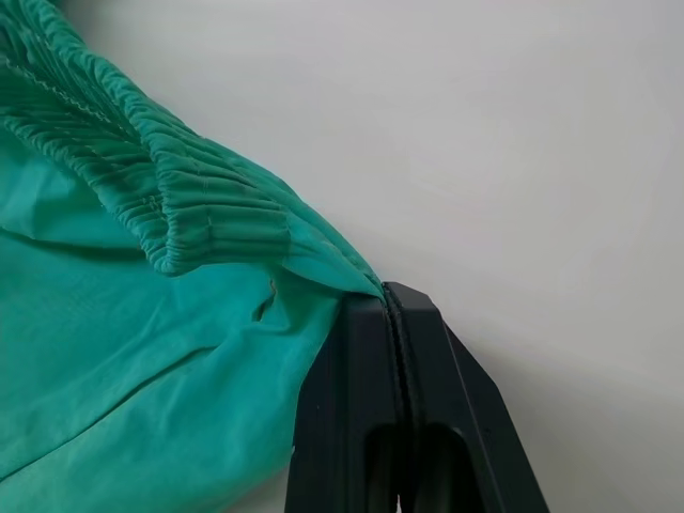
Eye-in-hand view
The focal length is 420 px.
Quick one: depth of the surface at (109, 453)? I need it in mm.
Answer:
127 millimeters
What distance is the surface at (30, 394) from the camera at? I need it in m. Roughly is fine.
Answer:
0.15 meters
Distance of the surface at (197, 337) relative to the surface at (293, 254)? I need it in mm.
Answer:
60 millimeters
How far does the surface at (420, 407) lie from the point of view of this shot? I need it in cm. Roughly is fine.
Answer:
6 centimeters
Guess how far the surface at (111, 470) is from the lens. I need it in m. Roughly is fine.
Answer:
0.13 meters
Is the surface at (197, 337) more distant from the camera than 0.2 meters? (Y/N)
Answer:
N
